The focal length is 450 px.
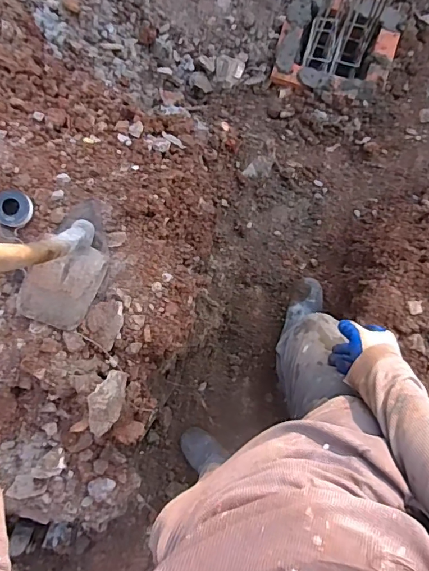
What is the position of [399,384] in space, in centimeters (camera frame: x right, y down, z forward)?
(22.8, 12.2, 55.6)

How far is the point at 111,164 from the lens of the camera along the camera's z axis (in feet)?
3.869

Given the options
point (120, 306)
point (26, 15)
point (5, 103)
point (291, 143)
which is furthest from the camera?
point (291, 143)

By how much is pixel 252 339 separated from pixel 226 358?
0.097 meters

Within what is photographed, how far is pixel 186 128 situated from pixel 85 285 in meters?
0.570

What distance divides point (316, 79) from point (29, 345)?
4.158 ft

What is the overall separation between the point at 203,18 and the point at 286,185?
69.1 cm

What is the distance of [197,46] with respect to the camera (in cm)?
157.5

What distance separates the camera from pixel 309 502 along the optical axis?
0.403 m

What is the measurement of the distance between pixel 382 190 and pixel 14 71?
43.93 inches

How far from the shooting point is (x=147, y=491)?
4.177 feet

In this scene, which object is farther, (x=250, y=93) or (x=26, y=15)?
(x=250, y=93)

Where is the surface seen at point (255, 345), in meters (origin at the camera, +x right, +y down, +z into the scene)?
(0.122, 0.176, 1.334)

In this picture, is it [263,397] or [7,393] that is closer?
[7,393]

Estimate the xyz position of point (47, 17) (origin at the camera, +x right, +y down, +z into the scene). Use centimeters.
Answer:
(-49.0, -78.7, 132.7)

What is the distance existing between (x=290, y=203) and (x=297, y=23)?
704 mm

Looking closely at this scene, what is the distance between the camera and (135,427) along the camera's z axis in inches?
42.46

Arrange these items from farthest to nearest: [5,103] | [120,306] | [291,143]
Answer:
[291,143] → [5,103] → [120,306]

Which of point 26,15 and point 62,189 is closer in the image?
point 62,189

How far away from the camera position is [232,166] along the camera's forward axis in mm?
1383

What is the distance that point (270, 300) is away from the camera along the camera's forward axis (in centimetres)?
135.7

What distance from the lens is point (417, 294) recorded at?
3.533 feet

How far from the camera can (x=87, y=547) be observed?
1.239 meters
